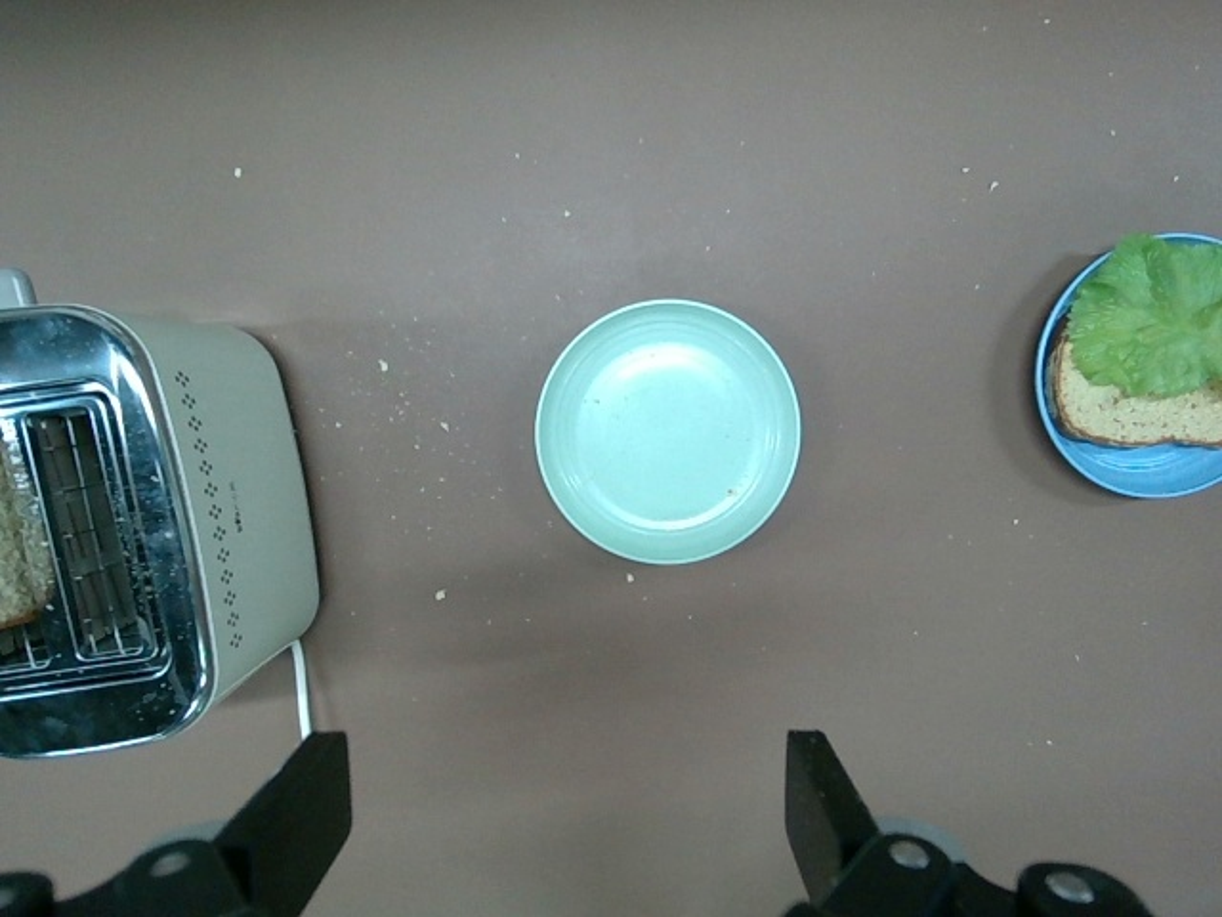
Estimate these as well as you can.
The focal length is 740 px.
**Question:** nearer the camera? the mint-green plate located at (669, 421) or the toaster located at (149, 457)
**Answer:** toaster

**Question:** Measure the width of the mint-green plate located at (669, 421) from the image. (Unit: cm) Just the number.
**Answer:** 19.9

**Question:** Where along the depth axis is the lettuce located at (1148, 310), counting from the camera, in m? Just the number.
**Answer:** 0.538

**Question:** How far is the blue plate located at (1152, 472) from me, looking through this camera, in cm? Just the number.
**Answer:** 57.5

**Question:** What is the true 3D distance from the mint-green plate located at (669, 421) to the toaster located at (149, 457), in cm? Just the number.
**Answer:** 34.3

